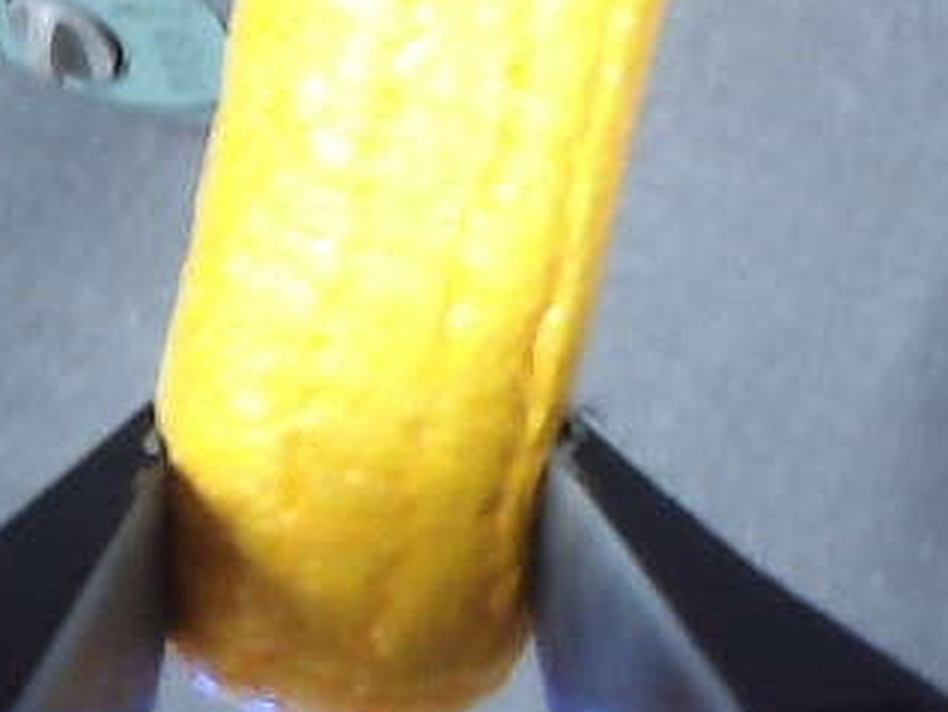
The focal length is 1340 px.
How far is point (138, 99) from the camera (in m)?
0.429
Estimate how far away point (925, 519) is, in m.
0.412
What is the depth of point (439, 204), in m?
0.107
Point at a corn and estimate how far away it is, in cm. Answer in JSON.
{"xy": [454, 34], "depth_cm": 10.6}
